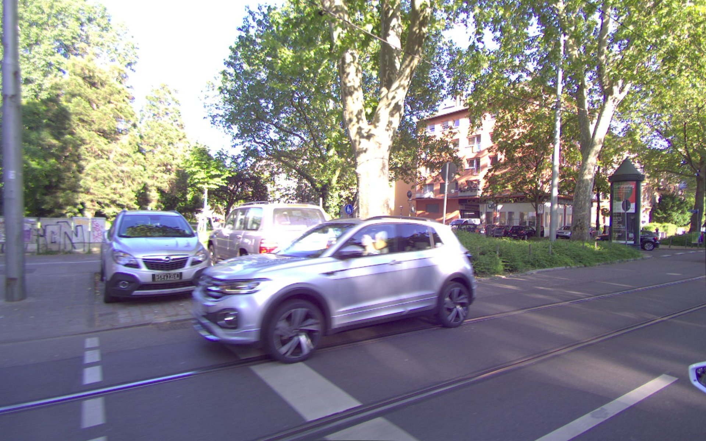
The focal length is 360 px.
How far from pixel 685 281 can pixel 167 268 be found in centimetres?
1292

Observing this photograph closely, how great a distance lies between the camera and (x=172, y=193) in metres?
54.1

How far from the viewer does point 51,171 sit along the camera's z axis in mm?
28955

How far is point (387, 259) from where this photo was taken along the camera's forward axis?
15.2 feet

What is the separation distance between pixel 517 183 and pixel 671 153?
47.7ft

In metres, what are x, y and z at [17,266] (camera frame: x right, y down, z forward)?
(-5.89, 0.73, 6.30)

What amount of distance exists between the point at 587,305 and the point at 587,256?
34.3 feet

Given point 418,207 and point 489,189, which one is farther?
point 418,207

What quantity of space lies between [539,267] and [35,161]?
118ft

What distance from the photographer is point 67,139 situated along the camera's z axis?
95.8 ft

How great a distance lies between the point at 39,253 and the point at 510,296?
566 inches

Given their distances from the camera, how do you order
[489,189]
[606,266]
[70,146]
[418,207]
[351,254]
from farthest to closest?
1. [418,207]
2. [489,189]
3. [70,146]
4. [606,266]
5. [351,254]

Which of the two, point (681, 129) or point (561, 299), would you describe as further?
point (681, 129)

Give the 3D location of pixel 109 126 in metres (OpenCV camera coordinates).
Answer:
(-21.08, -7.95, 30.95)

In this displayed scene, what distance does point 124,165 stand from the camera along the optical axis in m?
32.3

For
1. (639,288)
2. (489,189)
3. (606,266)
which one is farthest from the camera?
(489,189)

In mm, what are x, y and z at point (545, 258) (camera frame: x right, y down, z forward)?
(7269, 1288, 13879)

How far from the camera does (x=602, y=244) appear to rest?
1758 cm

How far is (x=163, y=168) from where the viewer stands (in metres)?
47.2

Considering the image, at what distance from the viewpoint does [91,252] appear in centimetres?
1269

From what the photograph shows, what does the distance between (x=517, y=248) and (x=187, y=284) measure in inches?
453

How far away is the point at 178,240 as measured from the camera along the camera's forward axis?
6905 millimetres

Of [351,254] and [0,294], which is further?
[0,294]
